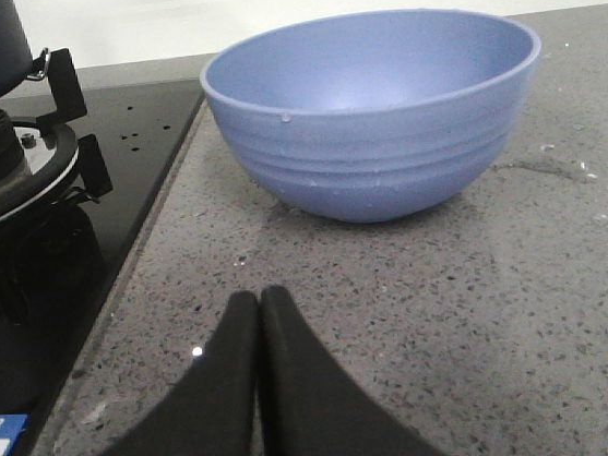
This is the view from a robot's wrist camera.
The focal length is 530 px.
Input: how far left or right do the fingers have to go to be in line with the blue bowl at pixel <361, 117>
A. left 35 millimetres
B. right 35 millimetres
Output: B
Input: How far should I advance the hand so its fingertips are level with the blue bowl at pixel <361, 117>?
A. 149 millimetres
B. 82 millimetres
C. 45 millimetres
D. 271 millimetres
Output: B
